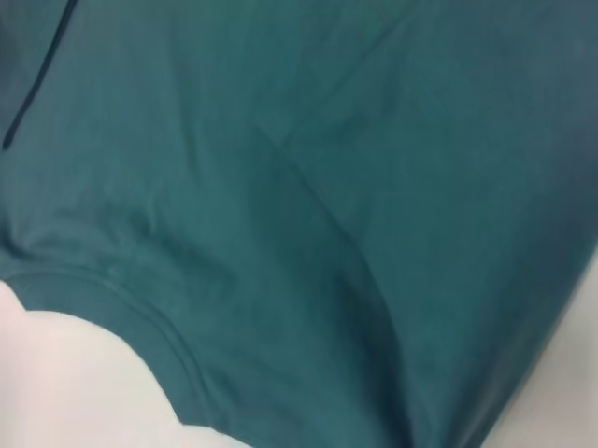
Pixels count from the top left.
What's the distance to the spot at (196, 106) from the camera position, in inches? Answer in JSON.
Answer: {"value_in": 11.4}
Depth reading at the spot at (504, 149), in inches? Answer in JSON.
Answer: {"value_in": 8.2}
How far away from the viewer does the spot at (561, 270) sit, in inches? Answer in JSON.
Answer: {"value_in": 7.7}
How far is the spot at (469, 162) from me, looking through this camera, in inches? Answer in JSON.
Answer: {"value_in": 8.4}
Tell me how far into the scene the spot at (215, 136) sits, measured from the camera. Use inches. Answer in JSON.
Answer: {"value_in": 11.0}
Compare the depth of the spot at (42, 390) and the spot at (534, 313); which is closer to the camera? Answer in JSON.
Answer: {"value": "spot at (534, 313)"}
